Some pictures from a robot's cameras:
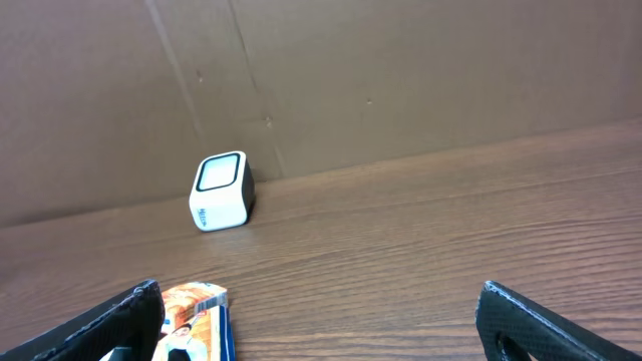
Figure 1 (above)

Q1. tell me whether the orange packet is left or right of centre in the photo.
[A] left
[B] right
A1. [A] left

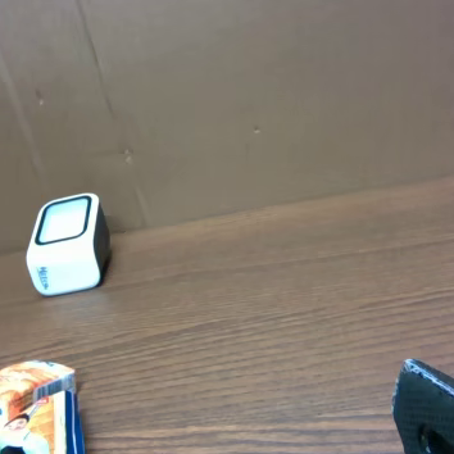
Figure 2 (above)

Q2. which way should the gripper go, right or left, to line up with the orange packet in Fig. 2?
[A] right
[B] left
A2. [B] left

